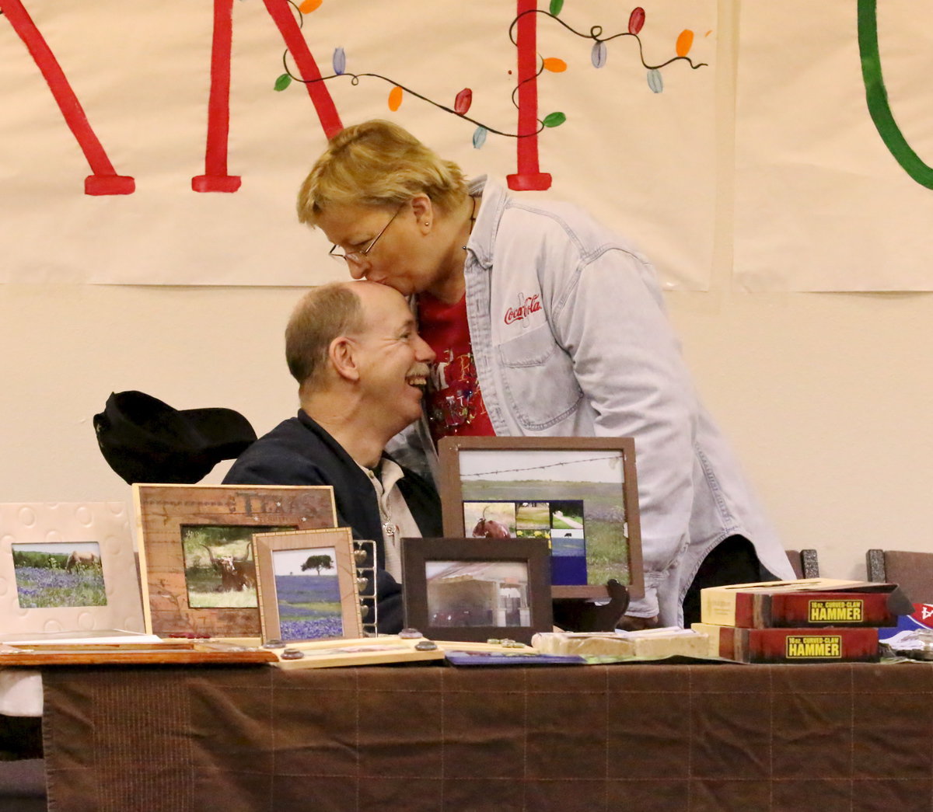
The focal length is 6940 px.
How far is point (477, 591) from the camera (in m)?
9.964
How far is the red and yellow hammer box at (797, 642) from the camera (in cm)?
978.8
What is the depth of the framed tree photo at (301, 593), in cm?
994.0
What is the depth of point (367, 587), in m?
10.072
